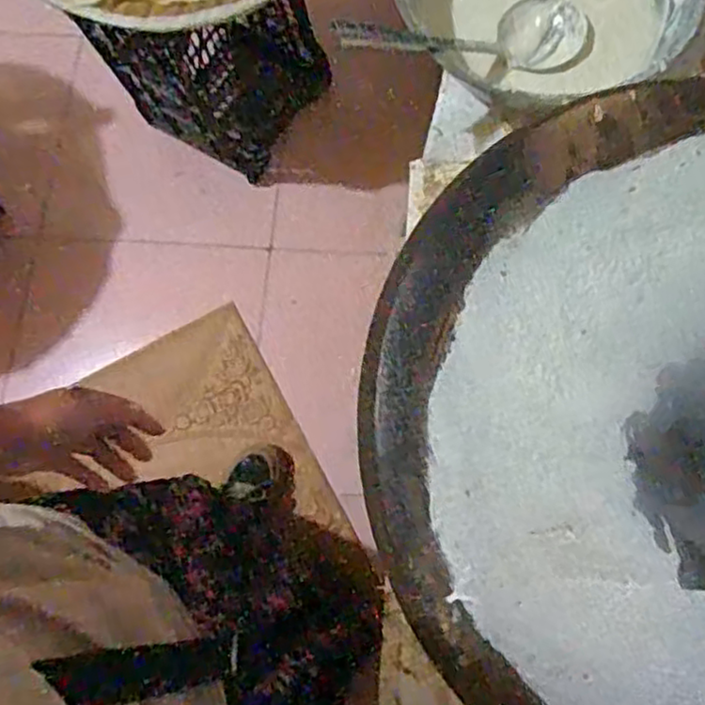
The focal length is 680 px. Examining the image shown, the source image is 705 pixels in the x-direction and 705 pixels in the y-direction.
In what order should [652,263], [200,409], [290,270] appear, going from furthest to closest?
[290,270]
[200,409]
[652,263]

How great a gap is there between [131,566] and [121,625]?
0.364 ft

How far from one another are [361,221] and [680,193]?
1040mm

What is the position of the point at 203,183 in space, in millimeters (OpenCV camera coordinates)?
(-328, -383, 1583)

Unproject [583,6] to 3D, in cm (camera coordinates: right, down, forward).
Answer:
(29.3, -43.8, 81.4)

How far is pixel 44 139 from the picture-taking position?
1619mm

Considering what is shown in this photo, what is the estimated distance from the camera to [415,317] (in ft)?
1.687

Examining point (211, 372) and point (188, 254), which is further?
point (188, 254)

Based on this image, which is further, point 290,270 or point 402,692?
point 290,270

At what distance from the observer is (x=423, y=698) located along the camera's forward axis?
2.311ft

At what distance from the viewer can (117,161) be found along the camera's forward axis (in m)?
1.614

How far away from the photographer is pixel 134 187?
1609mm

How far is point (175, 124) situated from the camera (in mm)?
1529

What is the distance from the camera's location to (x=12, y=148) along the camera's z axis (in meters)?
1.589

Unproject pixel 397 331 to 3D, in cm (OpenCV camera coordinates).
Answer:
(3.6, -1.6, 51.8)

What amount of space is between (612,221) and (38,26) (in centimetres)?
173.9

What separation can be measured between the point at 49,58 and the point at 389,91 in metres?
0.927

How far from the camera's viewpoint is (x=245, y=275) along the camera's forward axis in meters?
1.556

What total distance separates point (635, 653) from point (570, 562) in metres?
0.071

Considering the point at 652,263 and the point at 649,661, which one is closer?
the point at 649,661

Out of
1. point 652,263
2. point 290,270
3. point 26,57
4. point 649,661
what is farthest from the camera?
point 26,57

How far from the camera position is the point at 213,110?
1.509 m

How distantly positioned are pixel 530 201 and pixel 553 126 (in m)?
0.074
